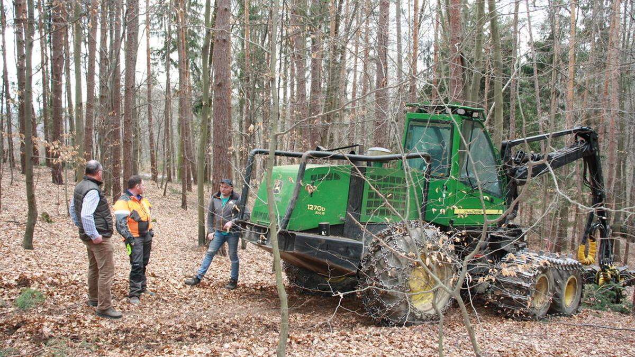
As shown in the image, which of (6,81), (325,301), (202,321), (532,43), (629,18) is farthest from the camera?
(6,81)

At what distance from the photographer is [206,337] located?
5070 millimetres

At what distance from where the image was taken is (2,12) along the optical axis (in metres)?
13.7

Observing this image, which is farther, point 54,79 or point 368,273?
point 54,79

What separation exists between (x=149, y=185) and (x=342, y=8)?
1424 cm

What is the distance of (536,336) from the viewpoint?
6062 mm

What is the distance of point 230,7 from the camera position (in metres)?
10.2

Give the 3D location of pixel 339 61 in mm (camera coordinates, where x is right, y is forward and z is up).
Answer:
(675, 13812, 3593)

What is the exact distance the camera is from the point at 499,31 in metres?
13.3

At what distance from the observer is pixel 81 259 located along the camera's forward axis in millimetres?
8555

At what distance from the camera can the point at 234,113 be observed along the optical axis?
92.3 ft

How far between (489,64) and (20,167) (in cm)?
2132

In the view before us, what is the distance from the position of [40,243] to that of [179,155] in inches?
730

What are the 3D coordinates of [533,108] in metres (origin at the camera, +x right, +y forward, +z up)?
(8.56, 17.80, 2.79)

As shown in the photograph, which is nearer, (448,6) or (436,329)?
(436,329)

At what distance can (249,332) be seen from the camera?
5.28m

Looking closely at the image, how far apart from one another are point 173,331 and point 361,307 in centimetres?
284

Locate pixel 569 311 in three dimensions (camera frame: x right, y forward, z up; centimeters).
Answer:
(427, 761, -226)

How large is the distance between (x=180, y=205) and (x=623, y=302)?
1576cm

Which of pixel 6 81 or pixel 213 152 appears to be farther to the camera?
pixel 6 81

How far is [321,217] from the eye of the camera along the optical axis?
5918mm

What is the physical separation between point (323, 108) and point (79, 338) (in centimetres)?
983

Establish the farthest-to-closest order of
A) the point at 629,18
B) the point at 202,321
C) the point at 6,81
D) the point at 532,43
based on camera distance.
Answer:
the point at 6,81, the point at 629,18, the point at 202,321, the point at 532,43
